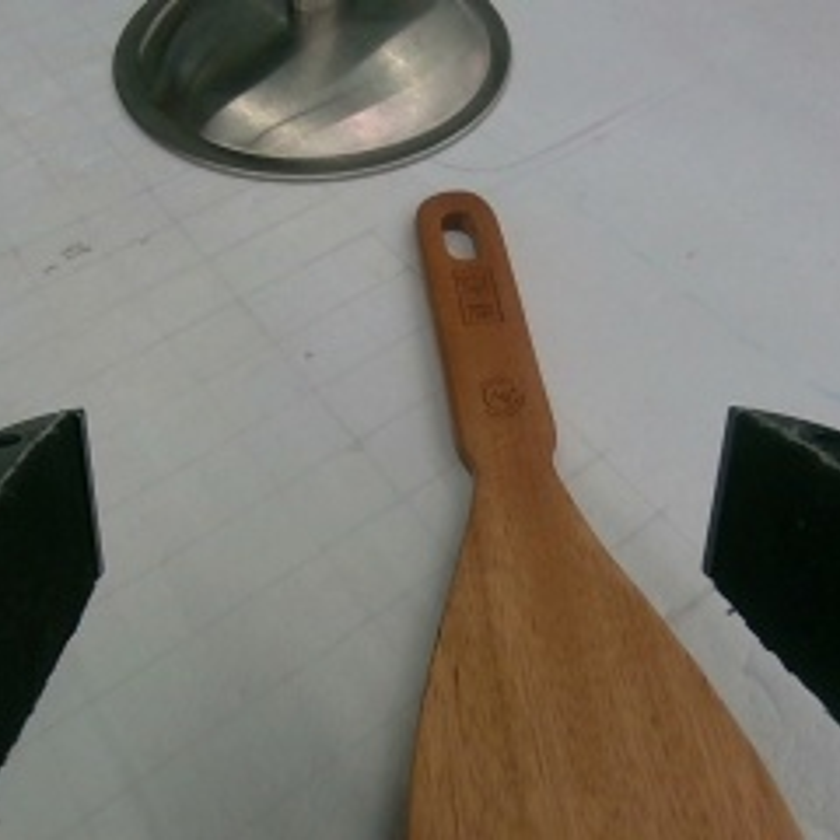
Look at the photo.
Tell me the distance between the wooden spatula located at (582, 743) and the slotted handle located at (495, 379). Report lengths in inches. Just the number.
3.4
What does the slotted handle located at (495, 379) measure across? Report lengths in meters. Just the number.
0.024
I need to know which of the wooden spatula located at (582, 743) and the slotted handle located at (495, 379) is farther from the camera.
slotted handle
